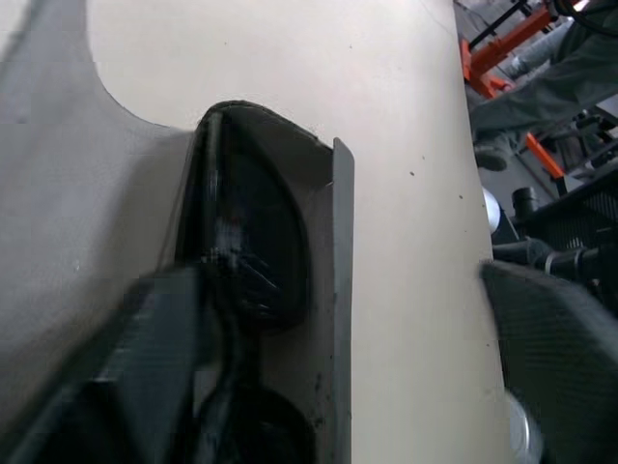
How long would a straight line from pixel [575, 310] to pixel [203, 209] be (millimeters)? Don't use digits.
Eighty-three millimetres
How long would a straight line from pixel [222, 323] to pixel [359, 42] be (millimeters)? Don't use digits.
Two hundred five millimetres
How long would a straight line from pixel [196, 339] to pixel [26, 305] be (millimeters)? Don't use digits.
Forty-four millimetres
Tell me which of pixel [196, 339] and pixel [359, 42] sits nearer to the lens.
Pixel [196, 339]
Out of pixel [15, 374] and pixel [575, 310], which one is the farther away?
Pixel [15, 374]
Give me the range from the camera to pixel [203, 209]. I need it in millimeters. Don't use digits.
Ninety-seven millimetres
